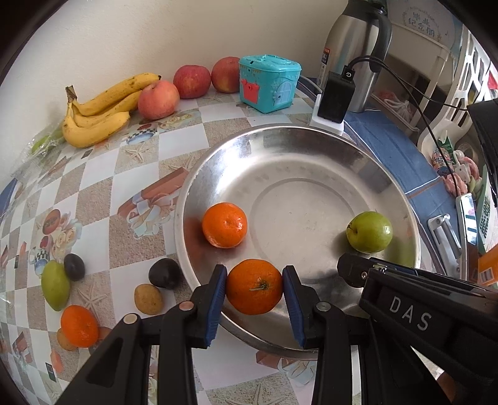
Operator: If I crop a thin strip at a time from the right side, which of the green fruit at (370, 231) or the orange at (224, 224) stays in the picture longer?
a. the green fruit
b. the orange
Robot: b.
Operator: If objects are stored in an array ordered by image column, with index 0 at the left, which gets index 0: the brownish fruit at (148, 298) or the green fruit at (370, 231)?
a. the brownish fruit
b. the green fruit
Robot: a.
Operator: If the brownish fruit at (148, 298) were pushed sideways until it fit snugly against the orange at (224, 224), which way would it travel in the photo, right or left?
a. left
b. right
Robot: b.
